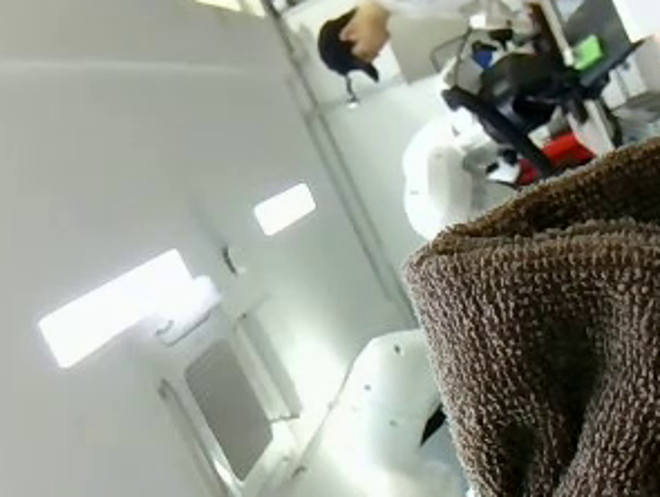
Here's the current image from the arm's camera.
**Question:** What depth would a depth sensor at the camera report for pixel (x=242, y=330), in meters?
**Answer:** 3.59 metres

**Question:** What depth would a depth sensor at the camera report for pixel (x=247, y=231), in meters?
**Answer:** 4.05 metres

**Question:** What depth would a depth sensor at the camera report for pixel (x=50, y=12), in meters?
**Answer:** 3.16 metres

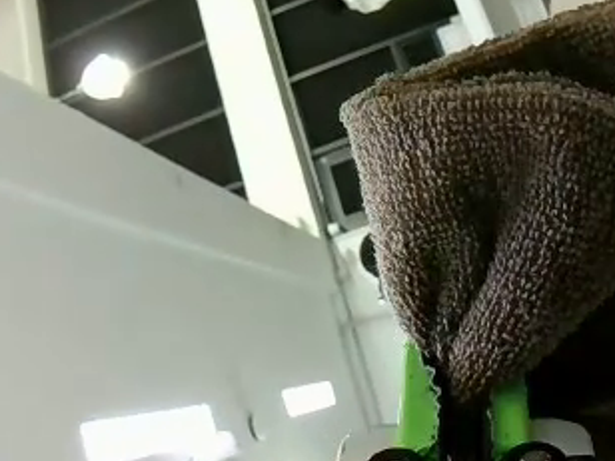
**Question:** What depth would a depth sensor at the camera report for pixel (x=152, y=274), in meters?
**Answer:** 3.35 metres

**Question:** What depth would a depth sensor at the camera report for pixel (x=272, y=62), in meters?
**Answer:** 6.09 metres

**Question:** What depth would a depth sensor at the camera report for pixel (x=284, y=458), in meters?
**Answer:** 3.95 metres

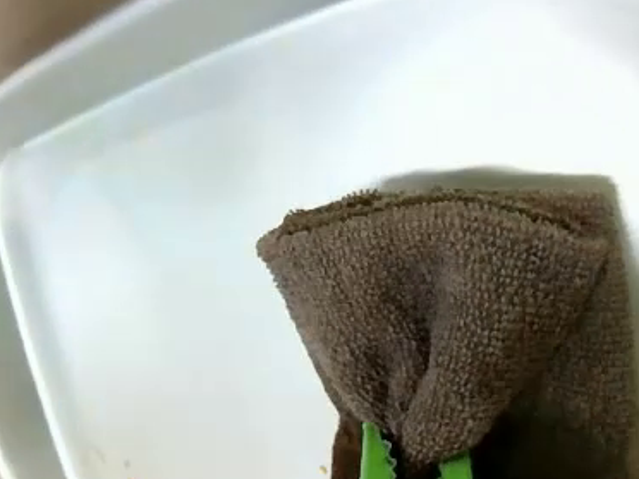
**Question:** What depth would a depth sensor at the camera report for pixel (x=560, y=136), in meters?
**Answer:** 0.14 metres

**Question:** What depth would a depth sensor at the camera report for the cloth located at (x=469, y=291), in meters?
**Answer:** 0.12 metres

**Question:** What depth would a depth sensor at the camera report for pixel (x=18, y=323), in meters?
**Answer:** 0.25 metres

